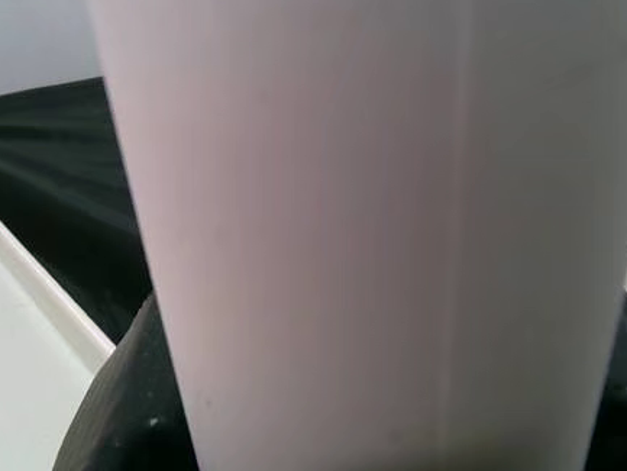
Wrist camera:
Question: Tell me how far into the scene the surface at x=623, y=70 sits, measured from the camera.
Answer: 4.4 centimetres

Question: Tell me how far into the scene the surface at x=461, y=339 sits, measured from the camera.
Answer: 5.2 centimetres

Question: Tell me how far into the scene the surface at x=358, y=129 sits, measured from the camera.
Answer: 4.2 centimetres

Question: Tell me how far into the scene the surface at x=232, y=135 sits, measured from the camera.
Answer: 4.4 centimetres

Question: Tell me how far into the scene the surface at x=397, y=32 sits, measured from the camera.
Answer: 3.9 centimetres

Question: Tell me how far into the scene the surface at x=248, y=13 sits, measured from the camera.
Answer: 3.9 centimetres

